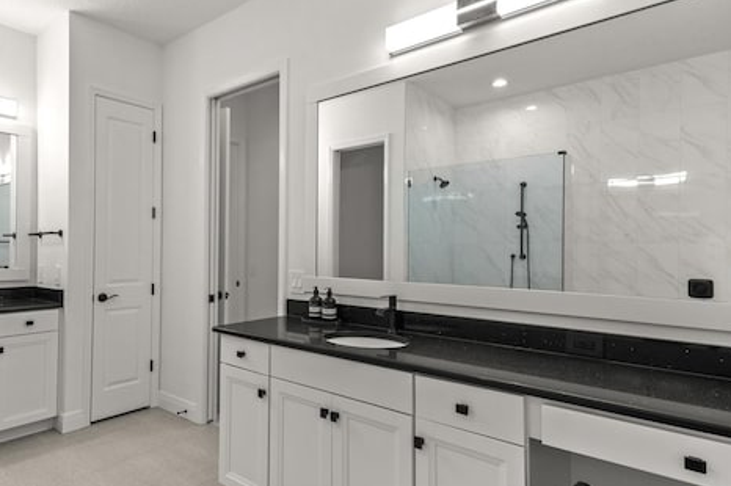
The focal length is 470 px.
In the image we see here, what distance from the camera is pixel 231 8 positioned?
10.2ft

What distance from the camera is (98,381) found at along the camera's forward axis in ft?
10.5

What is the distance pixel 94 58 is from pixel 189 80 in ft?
2.16

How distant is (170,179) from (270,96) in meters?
1.32

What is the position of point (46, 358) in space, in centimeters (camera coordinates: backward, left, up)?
(-299, 218, -79)

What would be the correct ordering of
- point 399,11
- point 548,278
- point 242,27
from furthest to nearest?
point 242,27
point 399,11
point 548,278

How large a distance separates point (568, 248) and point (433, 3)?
1.26 metres

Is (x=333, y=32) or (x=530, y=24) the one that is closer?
(x=530, y=24)

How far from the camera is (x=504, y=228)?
194cm

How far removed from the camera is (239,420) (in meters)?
2.12

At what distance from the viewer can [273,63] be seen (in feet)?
9.30

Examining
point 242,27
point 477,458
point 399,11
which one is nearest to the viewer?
point 477,458

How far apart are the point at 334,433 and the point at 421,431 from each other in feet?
1.27

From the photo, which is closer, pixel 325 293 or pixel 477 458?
pixel 477 458

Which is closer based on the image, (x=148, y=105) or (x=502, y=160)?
(x=502, y=160)

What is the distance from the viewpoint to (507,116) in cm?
193

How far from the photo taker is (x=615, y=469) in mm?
1555

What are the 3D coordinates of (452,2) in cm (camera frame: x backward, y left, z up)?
(-208, -37, 106)

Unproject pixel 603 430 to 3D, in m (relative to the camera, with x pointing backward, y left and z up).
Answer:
(-1.24, -0.59, -0.47)

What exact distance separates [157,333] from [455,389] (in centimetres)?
283

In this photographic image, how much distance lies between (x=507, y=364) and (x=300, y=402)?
0.83 metres

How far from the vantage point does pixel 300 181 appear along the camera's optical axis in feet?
8.78

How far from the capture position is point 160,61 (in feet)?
11.9
